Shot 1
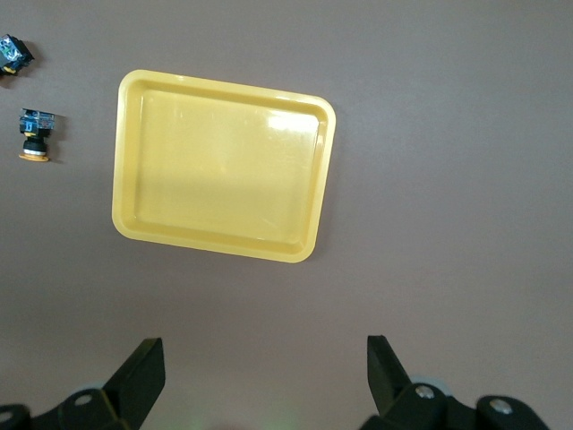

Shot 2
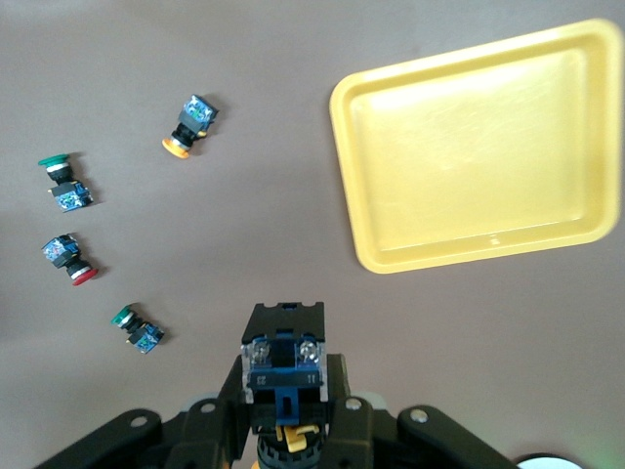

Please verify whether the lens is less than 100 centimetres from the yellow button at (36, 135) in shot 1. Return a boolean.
true
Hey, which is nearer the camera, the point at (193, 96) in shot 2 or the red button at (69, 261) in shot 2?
the point at (193, 96) in shot 2
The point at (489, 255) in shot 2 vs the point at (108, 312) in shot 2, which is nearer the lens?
the point at (489, 255) in shot 2
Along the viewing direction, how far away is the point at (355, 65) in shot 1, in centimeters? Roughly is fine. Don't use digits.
fifty-three centimetres
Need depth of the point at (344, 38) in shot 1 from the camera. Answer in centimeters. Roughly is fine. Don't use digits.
fifty-two centimetres
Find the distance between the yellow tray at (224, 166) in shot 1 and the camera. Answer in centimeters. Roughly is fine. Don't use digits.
fifty-seven centimetres
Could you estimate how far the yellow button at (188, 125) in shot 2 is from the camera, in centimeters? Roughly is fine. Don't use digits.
forty-nine centimetres
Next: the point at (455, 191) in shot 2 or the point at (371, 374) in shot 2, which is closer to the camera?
the point at (455, 191) in shot 2
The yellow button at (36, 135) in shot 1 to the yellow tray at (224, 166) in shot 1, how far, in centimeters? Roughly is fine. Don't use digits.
twenty-nine centimetres
